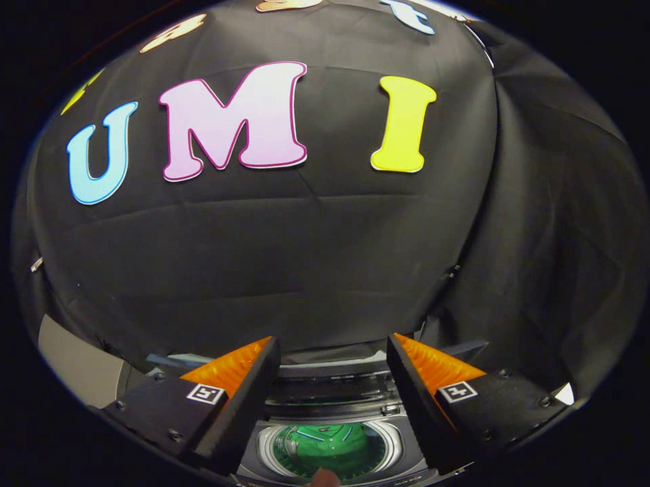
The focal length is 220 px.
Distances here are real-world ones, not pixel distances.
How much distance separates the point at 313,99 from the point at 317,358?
39.94 inches

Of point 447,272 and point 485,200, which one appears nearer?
point 485,200

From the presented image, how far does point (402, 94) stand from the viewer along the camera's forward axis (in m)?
0.418

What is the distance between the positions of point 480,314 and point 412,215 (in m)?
0.482

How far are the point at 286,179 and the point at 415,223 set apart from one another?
38.7cm

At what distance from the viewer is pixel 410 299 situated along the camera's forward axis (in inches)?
30.11

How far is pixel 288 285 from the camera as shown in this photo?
655 millimetres

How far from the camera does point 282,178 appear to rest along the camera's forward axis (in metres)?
0.503

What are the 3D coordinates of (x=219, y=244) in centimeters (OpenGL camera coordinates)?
(-28.9, -0.1, -55.8)

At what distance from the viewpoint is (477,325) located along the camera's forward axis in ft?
2.020

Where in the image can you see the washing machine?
[330, 400]

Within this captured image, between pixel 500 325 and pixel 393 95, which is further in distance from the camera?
pixel 500 325

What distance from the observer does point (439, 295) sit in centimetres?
78.5

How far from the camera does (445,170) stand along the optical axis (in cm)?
53.8

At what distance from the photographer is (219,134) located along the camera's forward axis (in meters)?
0.417

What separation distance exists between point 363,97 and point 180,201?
1.783ft

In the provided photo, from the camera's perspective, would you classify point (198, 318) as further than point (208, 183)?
Yes

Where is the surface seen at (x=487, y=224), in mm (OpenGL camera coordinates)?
(522, 79, -577)
